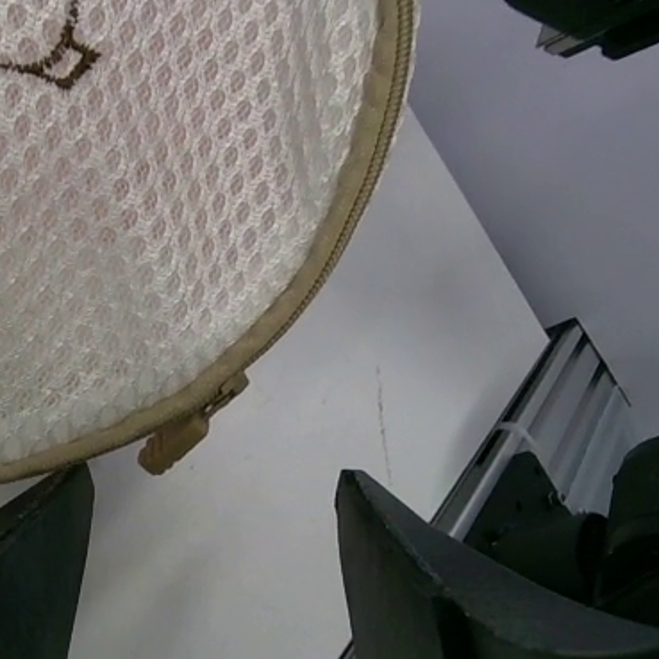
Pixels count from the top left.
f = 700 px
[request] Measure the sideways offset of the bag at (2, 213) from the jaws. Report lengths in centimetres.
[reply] left: 3.2 centimetres
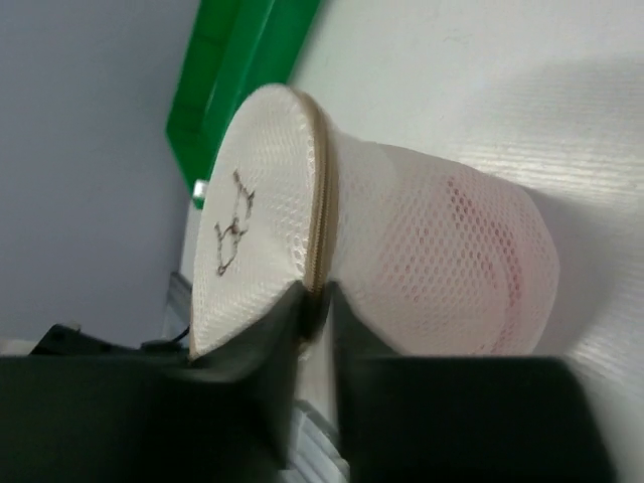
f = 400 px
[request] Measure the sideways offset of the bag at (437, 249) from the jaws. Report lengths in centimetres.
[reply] right: 5.0 centimetres
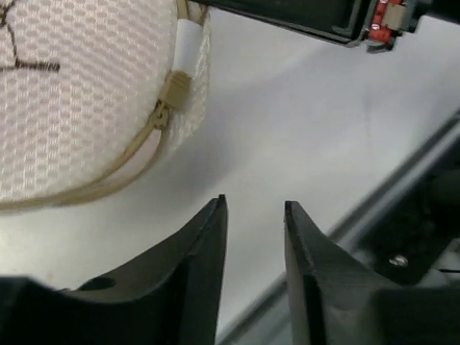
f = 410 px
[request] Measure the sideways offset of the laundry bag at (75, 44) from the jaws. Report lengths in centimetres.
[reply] left: 7.4 centimetres
